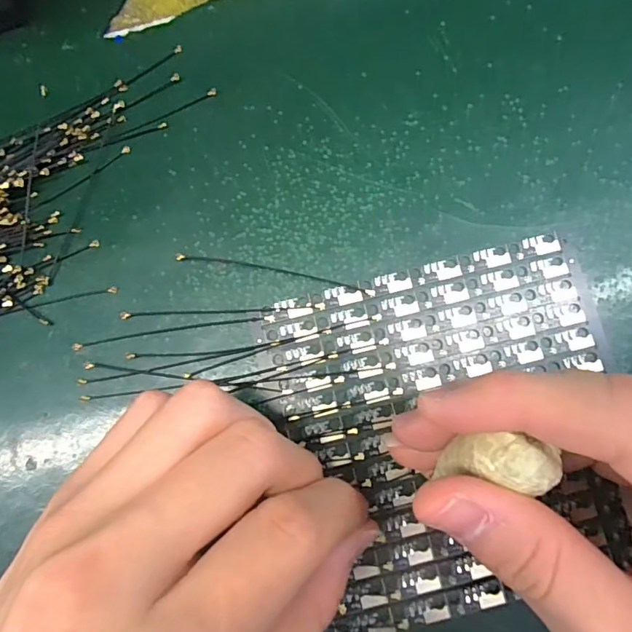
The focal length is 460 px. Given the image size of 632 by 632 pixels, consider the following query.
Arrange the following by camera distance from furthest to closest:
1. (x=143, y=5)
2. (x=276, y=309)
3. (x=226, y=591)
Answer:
(x=143, y=5) → (x=276, y=309) → (x=226, y=591)

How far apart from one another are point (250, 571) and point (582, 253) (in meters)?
0.163

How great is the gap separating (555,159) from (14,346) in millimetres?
228

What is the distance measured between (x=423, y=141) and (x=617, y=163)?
0.259 feet

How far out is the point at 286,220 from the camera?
7.24 inches

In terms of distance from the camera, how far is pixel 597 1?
19.5cm

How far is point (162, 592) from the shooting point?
9.9 cm

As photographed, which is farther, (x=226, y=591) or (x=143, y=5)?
(x=143, y=5)

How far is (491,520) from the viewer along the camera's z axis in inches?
4.17

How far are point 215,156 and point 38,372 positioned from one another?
111 millimetres

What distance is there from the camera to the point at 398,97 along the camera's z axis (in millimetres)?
191

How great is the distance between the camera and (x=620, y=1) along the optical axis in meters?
0.196

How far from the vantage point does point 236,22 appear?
195 mm

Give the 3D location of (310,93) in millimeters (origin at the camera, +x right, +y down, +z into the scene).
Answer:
(-2, -93, 192)

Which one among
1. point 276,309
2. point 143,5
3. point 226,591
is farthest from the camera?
point 143,5

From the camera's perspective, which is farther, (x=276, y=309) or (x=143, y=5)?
(x=143, y=5)

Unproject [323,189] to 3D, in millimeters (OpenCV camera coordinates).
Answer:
(3, -51, 185)

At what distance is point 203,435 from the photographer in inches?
4.84

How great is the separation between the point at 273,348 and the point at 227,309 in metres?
0.024

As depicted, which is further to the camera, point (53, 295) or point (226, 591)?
point (53, 295)

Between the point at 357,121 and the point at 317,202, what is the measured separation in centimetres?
3.9

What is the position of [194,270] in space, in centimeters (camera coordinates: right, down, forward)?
(-4.8, -1.8, 18.1)

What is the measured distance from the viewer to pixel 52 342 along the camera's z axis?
0.589ft
